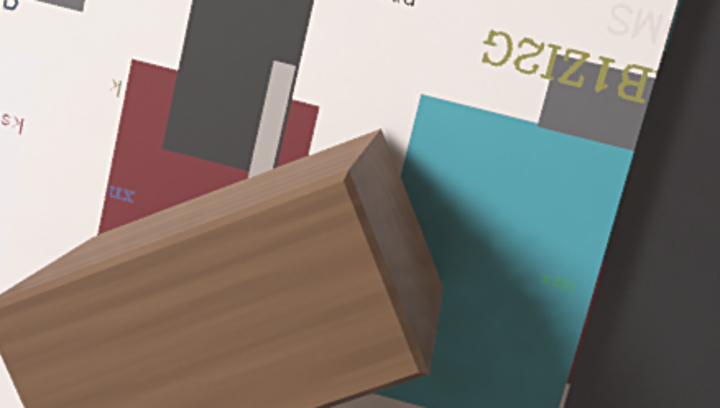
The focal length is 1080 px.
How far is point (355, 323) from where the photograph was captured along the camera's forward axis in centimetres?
18.6

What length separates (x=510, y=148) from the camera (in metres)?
0.236

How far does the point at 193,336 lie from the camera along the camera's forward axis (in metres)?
0.190

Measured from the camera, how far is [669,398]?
0.253 m

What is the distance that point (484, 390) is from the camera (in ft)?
0.811

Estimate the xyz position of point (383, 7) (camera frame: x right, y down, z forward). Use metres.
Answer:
(0.005, -0.043, 0.233)

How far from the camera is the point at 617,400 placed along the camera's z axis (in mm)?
255

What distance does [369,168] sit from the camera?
0.202 meters

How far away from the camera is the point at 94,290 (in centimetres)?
19.0
